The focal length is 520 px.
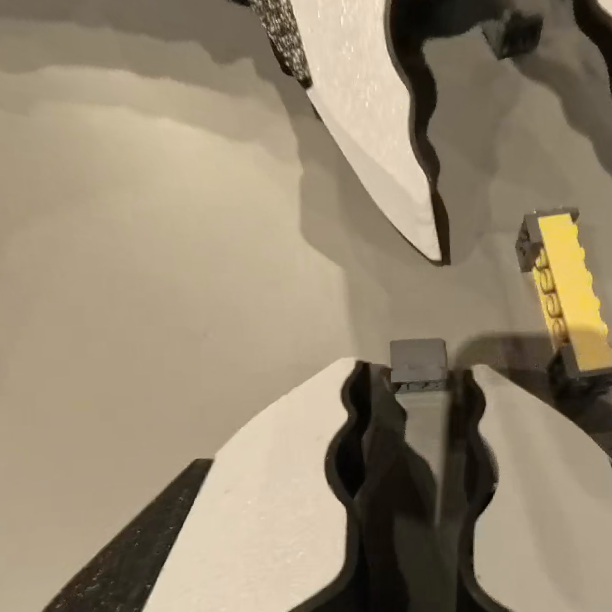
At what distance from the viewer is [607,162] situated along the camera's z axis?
0.565 ft

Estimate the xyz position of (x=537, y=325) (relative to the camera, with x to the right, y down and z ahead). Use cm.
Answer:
(7.0, 0.6, 14.9)

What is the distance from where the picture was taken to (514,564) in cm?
6.4

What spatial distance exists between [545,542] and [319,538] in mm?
34

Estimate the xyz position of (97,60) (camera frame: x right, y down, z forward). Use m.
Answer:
(-0.070, -0.084, 0.231)

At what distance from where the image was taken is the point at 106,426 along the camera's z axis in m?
0.16

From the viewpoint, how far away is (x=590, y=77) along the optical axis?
0.19 metres

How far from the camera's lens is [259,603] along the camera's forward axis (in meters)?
0.07

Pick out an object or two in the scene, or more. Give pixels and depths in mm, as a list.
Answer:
- small dark grey brick (419, 365): 145 mm

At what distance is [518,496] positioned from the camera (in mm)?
76

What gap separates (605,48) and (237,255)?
119 mm

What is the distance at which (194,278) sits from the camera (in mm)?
180

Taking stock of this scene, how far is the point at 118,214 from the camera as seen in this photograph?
197 mm
